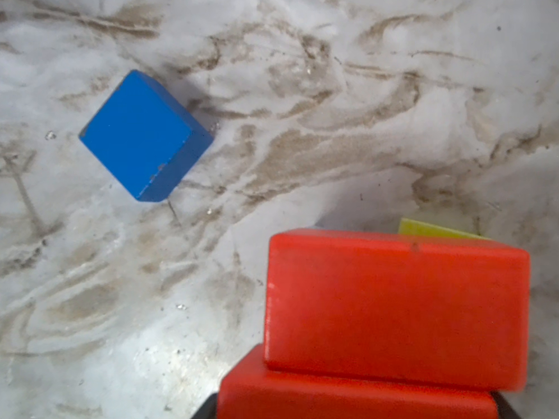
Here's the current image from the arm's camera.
The distance from the camera to the point at (29,400) is 0.16 m.
The z-distance from the camera to the point at (127,0) is 0.15 m.
Out of the point at (333,74) and the point at (118,353), the one further from the camera is the point at (118,353).
Of the point at (540,267) and the point at (142,113), the one with the larger depth is the point at (142,113).
The range from the camera to the point at (225,267) is 0.14 m.
The point at (333,74) and the point at (540,267) are 0.09 m apart.
